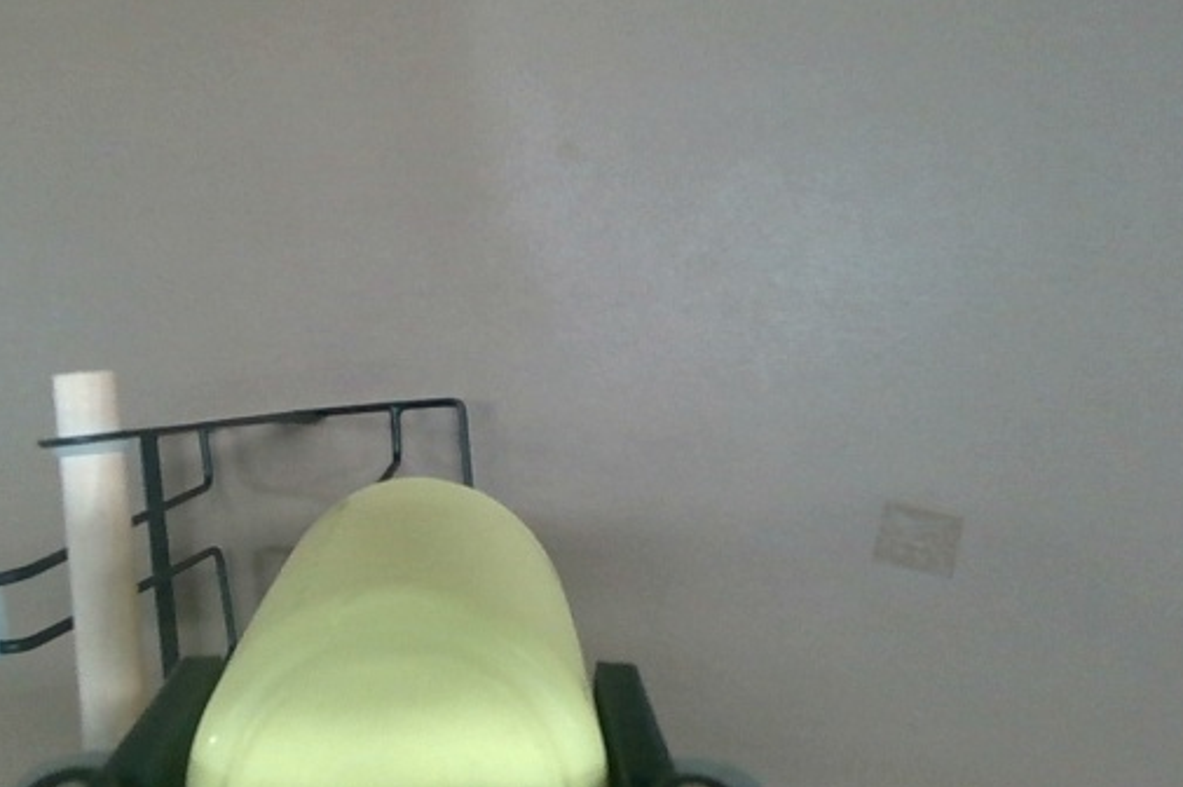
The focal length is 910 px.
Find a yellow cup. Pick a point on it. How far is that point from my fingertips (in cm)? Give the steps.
Where the fingertips would meet: pixel (414, 703), depth ≈ 16.4 cm
Yellow cup: pixel (399, 767), depth ≈ 12.2 cm
Ahead = object depth − fingertip depth = 12.2 − 16.4 = -4.2 cm
Right of the fingertips ≈ 0.1 cm
Down from the fingertips ≈ -0.7 cm
Straight-line distance = √(ahead² + right² + down²) = √((-4.2)² + 0.1² + (-0.7)²) = 4.3 cm
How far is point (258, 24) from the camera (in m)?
0.373
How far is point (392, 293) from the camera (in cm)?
36.4
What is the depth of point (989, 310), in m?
0.341
